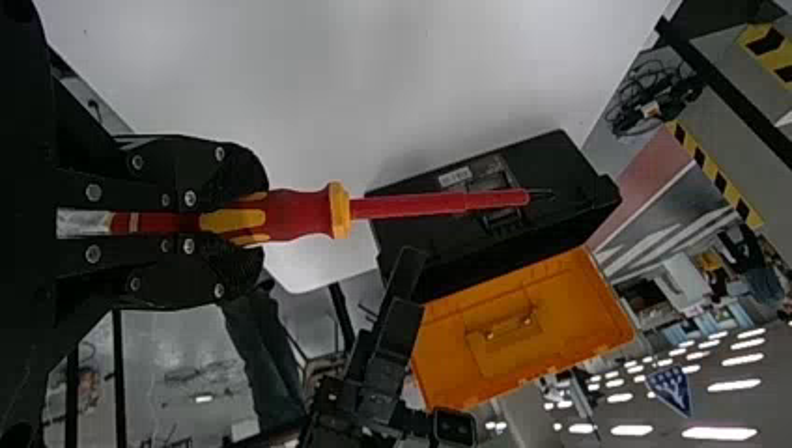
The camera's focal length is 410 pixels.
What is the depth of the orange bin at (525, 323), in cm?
70.1
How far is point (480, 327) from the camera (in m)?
0.696
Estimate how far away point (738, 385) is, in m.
5.579
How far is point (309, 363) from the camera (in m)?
3.208
